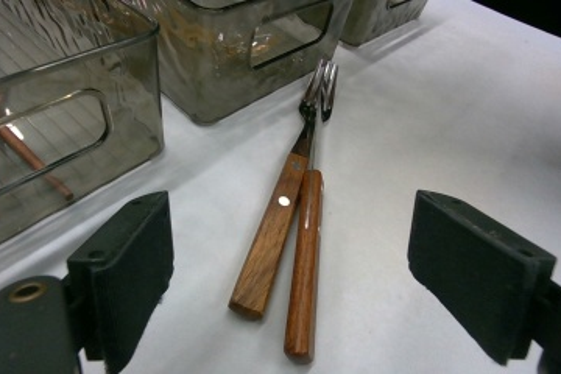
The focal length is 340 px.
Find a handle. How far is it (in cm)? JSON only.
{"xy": [246, 303], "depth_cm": 14.6}
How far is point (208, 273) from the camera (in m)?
0.162
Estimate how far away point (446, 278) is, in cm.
8.5
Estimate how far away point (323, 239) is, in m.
0.184
